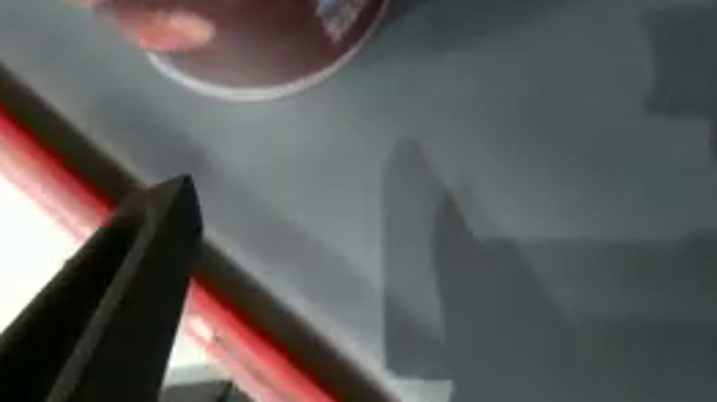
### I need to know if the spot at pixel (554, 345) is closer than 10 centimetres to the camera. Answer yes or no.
no

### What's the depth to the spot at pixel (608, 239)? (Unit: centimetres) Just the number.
20.1

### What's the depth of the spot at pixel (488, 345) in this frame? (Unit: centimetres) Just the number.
20.3

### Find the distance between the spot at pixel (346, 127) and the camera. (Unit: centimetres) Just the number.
21.5

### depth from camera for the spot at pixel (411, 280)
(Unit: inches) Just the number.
8.2

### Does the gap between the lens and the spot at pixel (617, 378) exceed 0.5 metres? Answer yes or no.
no

